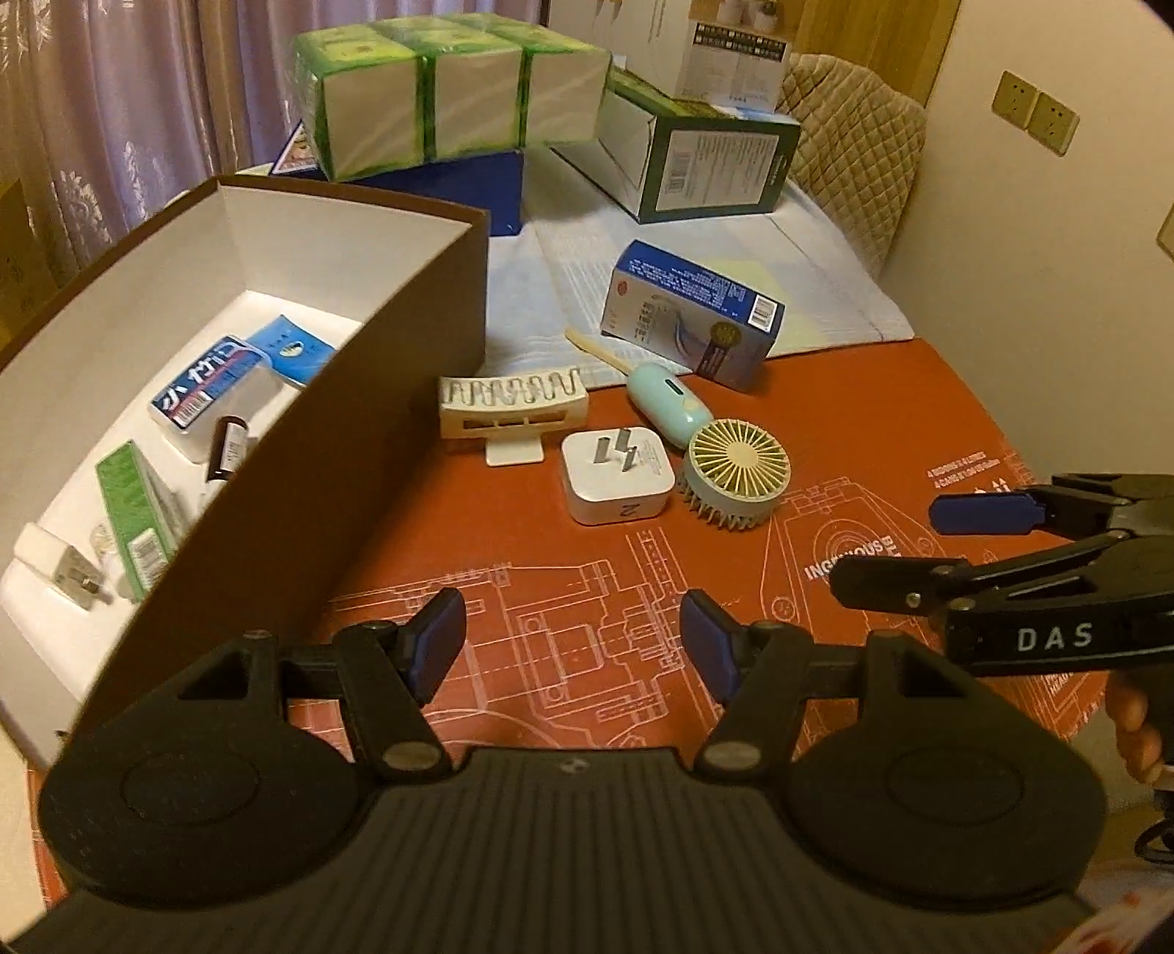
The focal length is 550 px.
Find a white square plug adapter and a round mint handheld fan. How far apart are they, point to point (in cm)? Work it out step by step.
White square plug adapter: at (618, 475), depth ≈ 29.5 cm
Round mint handheld fan: at (726, 470), depth ≈ 29.8 cm
Offset in the image plane ≈ 6.1 cm
Depth offset = 29.8 - 29.5 = 0.3 cm
Distance = √(offset in the image plane² + depth offset²) = √(6.1² + 0.3²) = 6.1 cm
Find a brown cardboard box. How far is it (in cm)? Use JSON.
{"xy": [308, 456], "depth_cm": 20.1}
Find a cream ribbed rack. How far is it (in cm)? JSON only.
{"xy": [513, 400], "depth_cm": 30.3}
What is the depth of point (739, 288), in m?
0.350
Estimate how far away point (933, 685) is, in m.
0.070
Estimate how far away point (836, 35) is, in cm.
57.3
